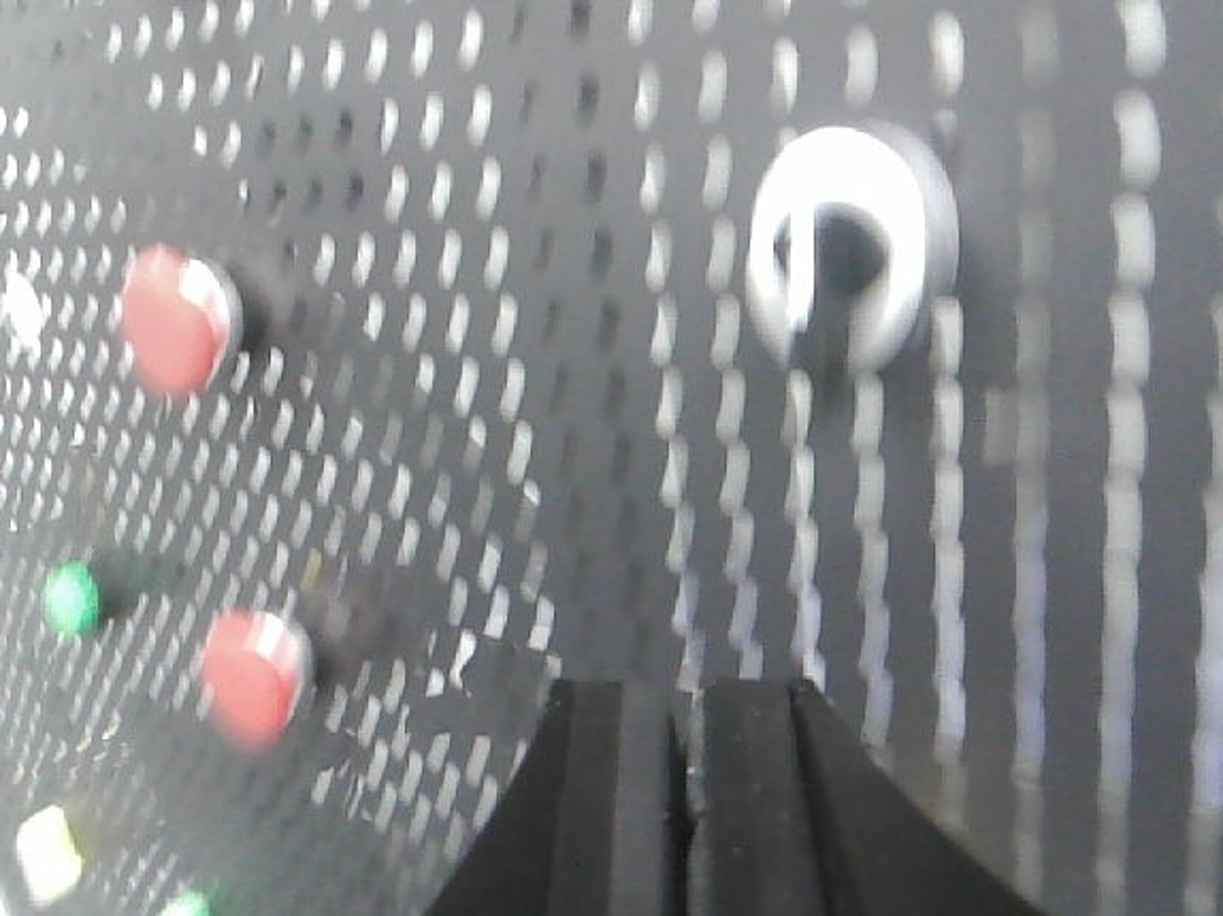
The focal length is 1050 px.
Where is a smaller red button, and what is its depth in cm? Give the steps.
Pixel: (258, 655)
Opposite edges: (203, 680), (312, 680)
Size in the image = 312 - 203 = 109 px
Physical size ≈ 3.4 cm
Depth = focal length · physical size / size in the image = 1050 · 3.4 / 109 = 32.8 cm
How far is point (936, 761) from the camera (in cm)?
22.7
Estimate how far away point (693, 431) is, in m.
0.238
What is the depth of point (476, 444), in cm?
27.8
